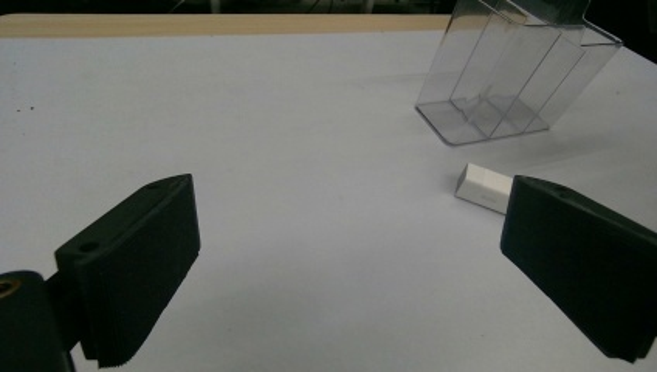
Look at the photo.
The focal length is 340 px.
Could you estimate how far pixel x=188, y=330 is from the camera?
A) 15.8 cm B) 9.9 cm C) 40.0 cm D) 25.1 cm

A)

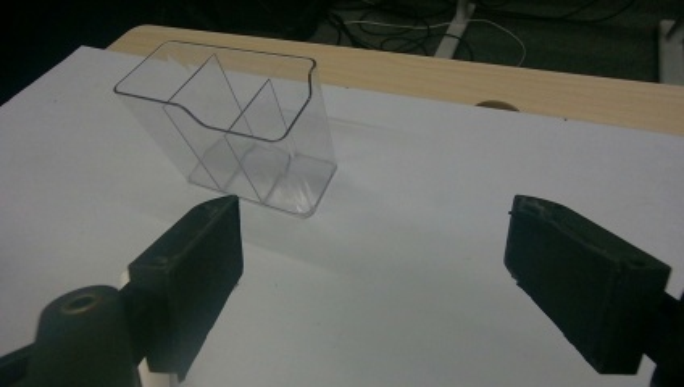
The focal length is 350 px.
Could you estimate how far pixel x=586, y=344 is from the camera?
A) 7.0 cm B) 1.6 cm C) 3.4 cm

A)

